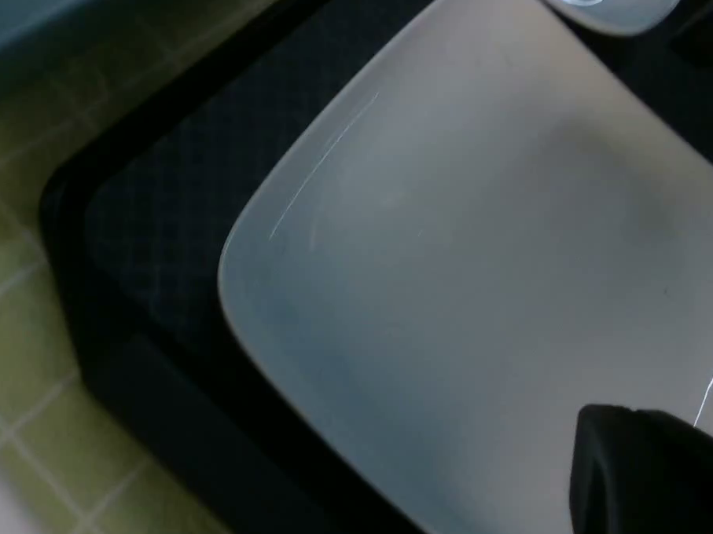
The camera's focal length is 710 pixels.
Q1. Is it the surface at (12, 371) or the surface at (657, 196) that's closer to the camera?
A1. the surface at (12, 371)

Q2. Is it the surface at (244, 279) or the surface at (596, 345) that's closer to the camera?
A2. the surface at (244, 279)

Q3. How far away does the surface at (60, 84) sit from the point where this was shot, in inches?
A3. 11.5 in

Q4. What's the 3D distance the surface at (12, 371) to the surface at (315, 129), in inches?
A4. 6.1 in

